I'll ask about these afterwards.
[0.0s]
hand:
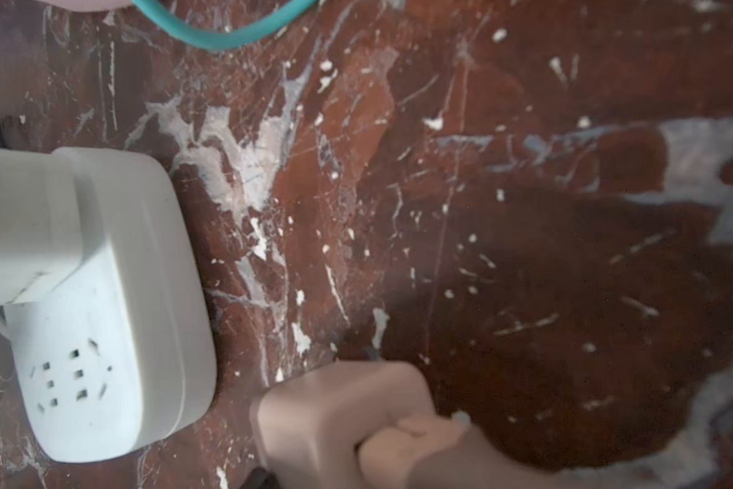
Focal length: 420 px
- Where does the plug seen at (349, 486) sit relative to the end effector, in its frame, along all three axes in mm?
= 1 to the left, then 20 up, then 14 back
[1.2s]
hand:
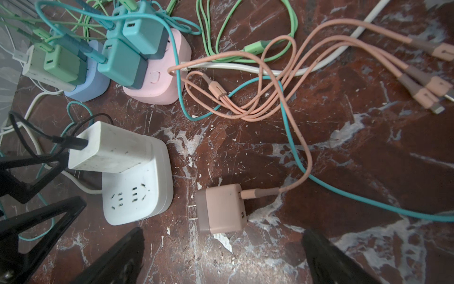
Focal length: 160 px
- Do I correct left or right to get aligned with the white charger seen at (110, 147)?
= left
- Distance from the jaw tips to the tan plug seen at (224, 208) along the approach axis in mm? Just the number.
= 50
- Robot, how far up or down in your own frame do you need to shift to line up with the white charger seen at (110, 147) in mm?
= 15 up
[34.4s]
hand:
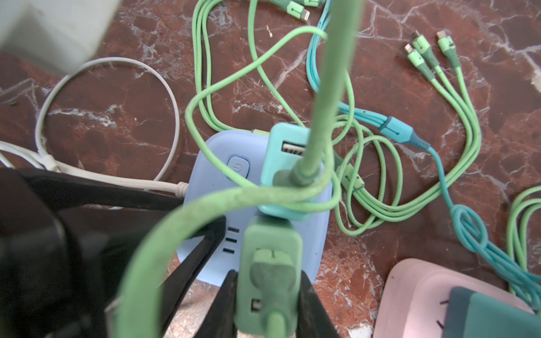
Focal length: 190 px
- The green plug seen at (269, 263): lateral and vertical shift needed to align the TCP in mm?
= 3 to the right, then 25 up
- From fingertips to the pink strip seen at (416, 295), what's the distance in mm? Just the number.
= 113
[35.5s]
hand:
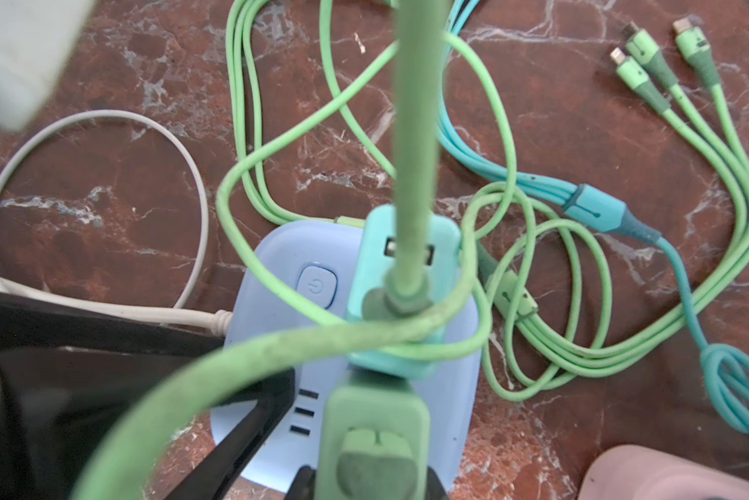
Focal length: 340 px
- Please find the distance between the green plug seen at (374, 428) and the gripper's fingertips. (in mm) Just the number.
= 26
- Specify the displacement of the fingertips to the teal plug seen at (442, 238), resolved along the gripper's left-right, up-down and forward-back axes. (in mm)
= 22 to the right, then 60 up, then 21 forward
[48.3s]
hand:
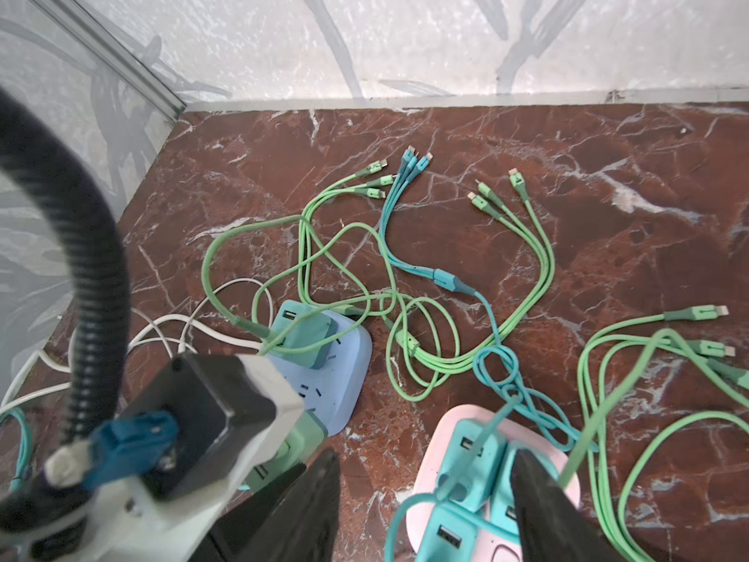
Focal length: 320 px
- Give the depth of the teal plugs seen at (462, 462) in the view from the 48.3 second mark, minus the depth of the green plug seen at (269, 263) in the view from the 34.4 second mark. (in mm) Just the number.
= 102
